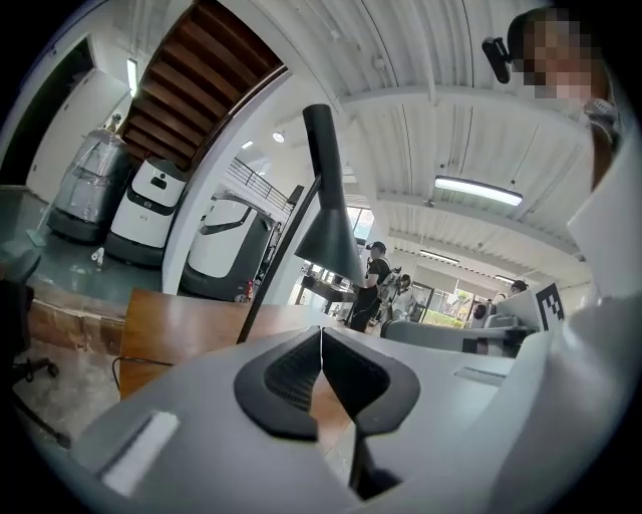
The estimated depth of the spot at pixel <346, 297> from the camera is 1.857 meters.
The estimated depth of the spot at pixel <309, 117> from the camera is 0.178 meters.
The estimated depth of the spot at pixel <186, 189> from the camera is 1.685 meters.
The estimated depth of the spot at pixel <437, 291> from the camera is 4.938 meters.
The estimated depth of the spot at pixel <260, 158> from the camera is 6.518 meters.
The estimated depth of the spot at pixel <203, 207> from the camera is 0.871 meters.
